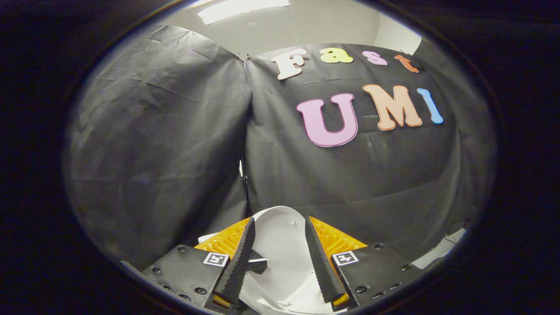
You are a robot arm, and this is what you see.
(1) Please tell me the depth of the spot at pixel (183, 82) as seen from the camera. (in meters)
Solution: around 0.44 m
(2) Please tell me the depth of the spot at pixel (389, 159) as seen from the camera. (in meters)
Solution: around 0.54 m
(3) Please tell me the depth of the spot at pixel (330, 188) as seen from the camera. (in meters)
Solution: around 0.63 m
(4) Please tell me the depth of the spot at pixel (218, 76) as seen from the camera. (in meters)
Solution: around 0.64 m
